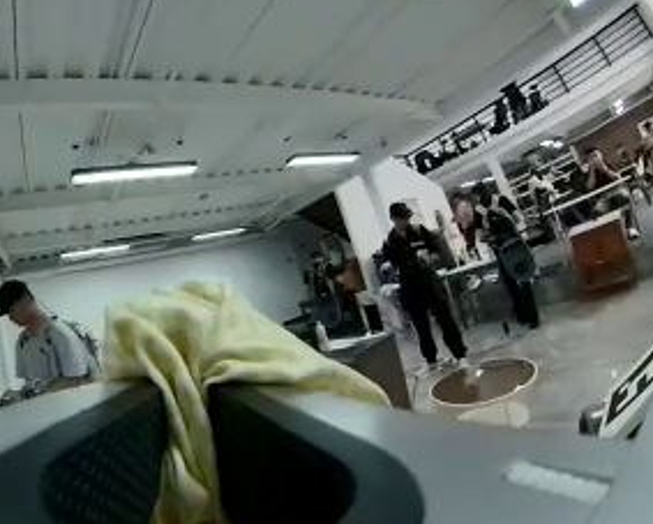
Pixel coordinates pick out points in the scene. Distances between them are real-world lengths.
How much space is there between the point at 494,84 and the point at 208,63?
11.860ft

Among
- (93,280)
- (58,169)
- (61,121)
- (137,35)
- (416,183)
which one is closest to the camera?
(137,35)

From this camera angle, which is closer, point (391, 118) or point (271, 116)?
point (271, 116)

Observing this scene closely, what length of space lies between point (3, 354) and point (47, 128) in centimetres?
318.8

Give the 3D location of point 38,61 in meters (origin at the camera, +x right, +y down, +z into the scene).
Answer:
(-1.547, -1.145, 1.282)

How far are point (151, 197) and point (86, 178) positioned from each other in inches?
58.26

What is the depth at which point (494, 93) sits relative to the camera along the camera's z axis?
425.1cm

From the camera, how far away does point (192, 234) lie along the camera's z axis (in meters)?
4.797

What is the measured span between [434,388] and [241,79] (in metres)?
2.510

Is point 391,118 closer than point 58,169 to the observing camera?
No

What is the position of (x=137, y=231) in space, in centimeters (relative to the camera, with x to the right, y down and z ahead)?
(-250.7, -36.0, 421.6)

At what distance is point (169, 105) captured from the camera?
2.018m

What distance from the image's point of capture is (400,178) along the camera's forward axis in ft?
18.922

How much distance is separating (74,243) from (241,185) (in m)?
2.411

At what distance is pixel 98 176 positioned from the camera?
2.312m

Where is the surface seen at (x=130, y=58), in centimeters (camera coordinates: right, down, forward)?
(-112.1, -126.1, 166.3)

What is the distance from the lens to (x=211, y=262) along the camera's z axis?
200.82 inches

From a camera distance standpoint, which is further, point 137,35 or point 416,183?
point 416,183

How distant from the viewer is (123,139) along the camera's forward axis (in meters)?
2.524

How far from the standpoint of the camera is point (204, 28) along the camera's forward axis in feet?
5.670

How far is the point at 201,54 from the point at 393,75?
214.8cm

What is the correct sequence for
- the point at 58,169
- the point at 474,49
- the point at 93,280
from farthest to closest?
the point at 93,280 > the point at 474,49 > the point at 58,169

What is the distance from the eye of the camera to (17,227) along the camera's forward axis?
120.79 inches
